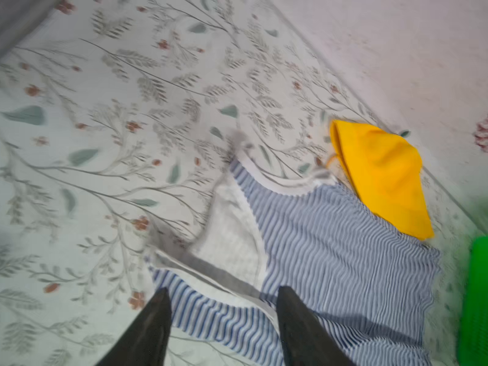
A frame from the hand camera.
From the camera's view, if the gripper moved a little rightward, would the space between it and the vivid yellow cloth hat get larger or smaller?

smaller

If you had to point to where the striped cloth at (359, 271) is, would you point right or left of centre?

right

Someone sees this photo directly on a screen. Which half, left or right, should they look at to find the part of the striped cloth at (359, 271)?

right

